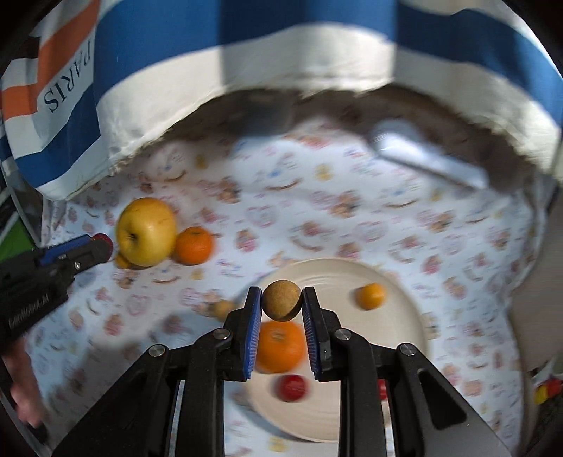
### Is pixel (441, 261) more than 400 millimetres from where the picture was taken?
no

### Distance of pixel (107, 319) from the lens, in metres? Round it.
approx. 0.19 metres

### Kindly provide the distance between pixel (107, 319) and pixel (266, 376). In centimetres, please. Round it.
approx. 21 centimetres

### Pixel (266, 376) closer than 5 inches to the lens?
no

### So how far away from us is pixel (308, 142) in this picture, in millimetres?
approx. 198 millimetres

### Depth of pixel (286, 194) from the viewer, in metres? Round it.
approx. 0.23 metres

